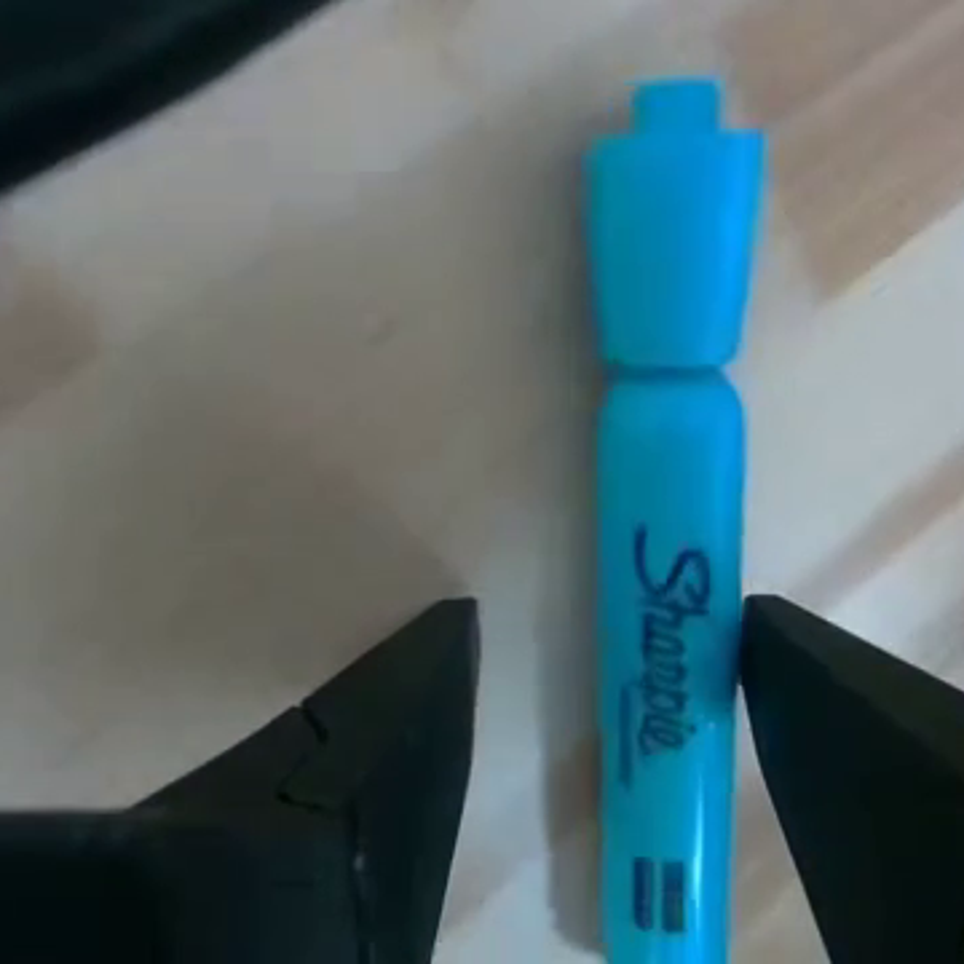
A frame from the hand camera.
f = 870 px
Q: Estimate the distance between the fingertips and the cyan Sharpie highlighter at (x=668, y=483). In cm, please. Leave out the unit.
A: 2.7
